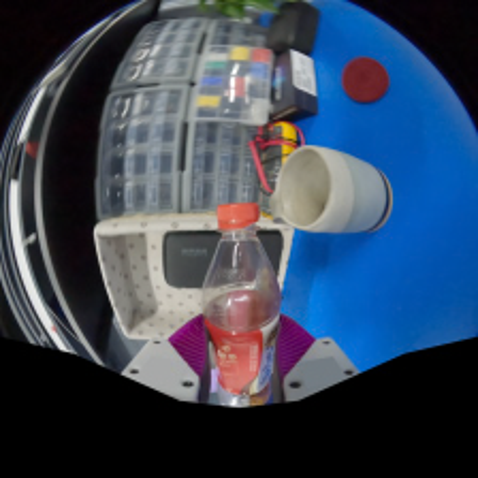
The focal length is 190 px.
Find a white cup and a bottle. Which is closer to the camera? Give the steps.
White cup: pixel (316, 190), depth: about 18.1 cm
Bottle: pixel (242, 291), depth: about 9.8 cm
Depths: 9.8 < 18.1
Closer: bottle
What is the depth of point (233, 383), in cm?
11.5
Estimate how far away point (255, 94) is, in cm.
25.4
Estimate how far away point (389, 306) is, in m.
0.145
